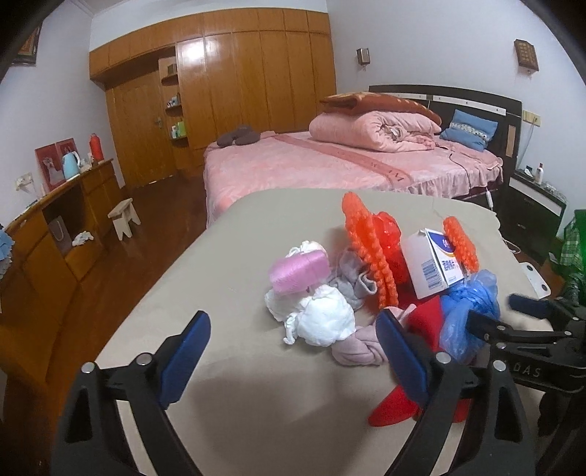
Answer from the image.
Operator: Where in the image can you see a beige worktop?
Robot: <205, 293>
